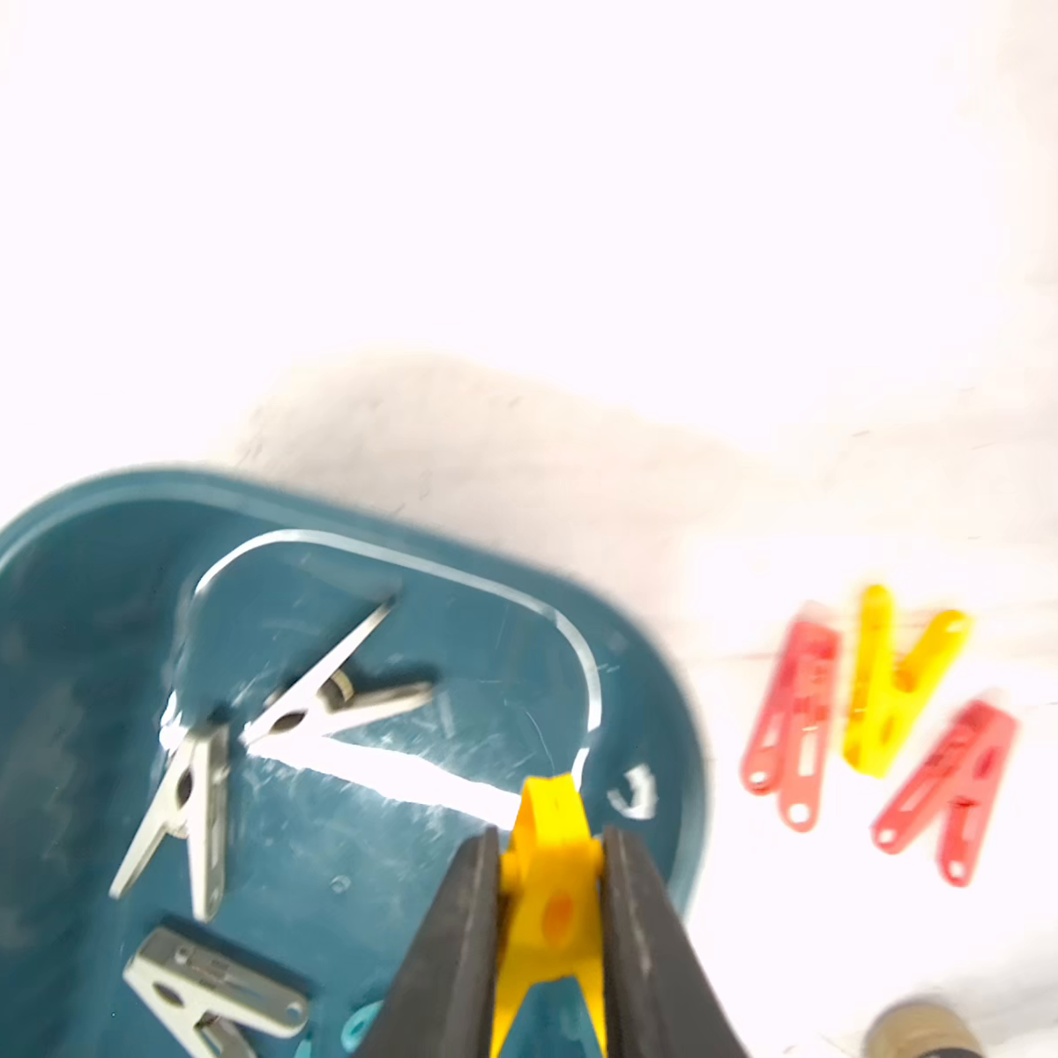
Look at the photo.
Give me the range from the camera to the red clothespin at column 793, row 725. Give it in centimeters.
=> It's roughly 19.3 centimeters from the lens.
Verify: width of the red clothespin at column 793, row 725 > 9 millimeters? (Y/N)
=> Y.
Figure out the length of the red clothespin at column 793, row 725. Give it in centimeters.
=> About 5.7 centimeters.
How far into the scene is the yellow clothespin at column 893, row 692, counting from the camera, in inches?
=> Looks like 7.2 inches.
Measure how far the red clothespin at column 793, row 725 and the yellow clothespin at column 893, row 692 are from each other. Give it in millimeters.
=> 31 millimeters or so.
